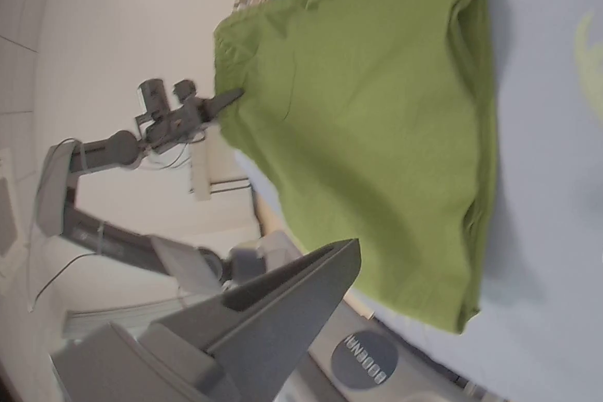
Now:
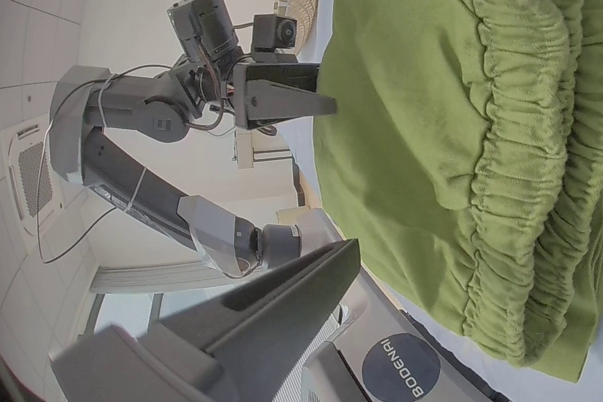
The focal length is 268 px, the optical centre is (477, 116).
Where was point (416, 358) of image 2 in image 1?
[377, 348]
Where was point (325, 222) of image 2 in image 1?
[287, 242]
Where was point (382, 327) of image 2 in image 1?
[345, 325]
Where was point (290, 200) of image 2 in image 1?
[249, 232]
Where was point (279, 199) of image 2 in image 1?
[238, 232]
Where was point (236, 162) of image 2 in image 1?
[193, 195]
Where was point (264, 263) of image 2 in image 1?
[233, 283]
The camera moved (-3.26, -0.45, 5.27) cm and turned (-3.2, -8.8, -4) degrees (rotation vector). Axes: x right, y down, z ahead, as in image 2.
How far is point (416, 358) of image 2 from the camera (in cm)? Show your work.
Match in image 1: (377, 348)
Lens distortion: too large to triangulate
Depth: about 21.1 cm
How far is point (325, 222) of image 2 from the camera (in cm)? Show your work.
Match in image 1: (287, 242)
Lens distortion: too large to triangulate
Depth: about 41.8 cm
